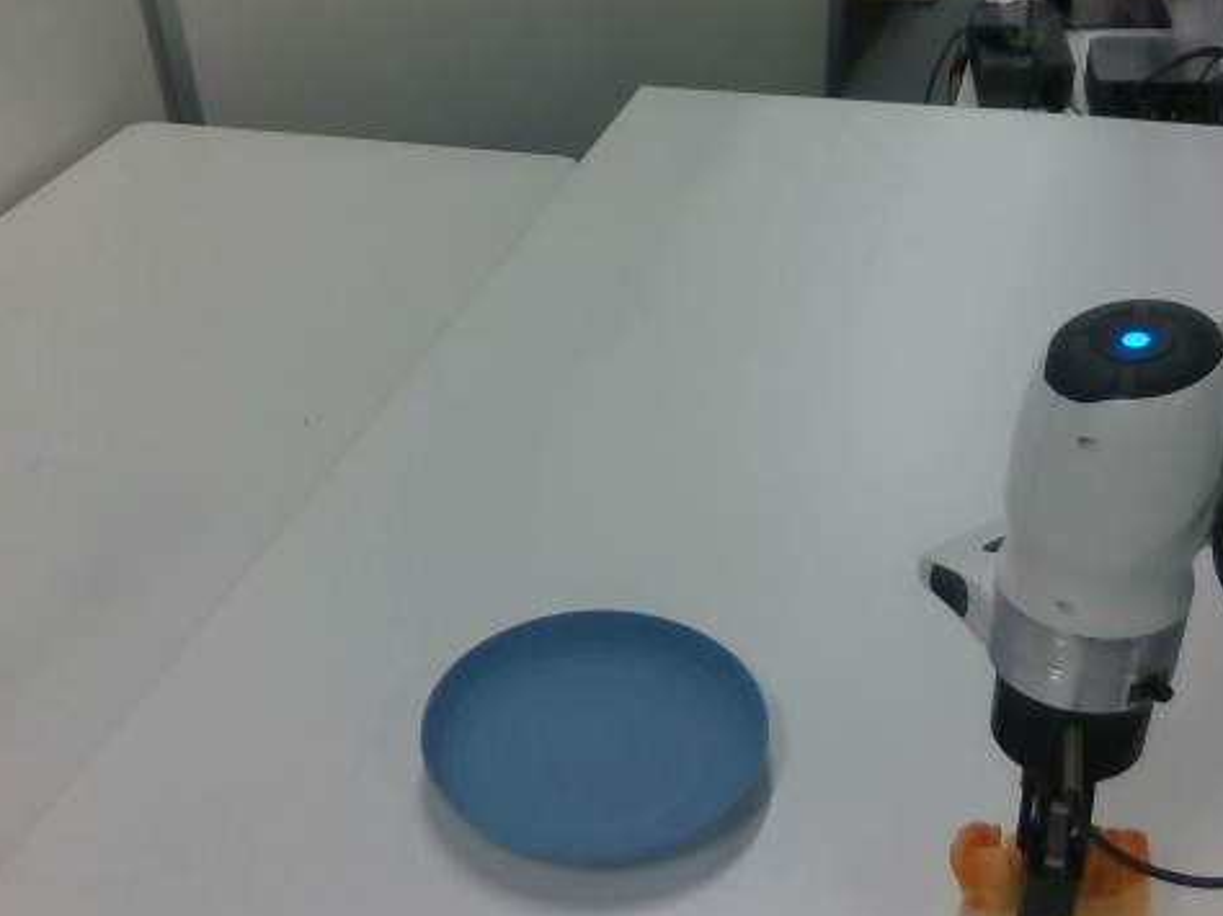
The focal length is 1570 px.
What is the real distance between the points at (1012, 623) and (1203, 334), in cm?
15.7
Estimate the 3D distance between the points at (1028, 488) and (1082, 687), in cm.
10.3
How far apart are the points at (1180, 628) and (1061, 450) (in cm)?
11.9
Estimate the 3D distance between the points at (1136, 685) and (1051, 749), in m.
0.059
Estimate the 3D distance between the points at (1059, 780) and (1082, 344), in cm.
22.8
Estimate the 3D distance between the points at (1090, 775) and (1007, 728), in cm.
4.4
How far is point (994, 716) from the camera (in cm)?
78.8
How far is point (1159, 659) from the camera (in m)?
0.714
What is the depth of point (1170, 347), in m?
0.648
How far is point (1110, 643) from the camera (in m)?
0.700
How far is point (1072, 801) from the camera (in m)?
0.772
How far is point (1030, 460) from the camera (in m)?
0.677
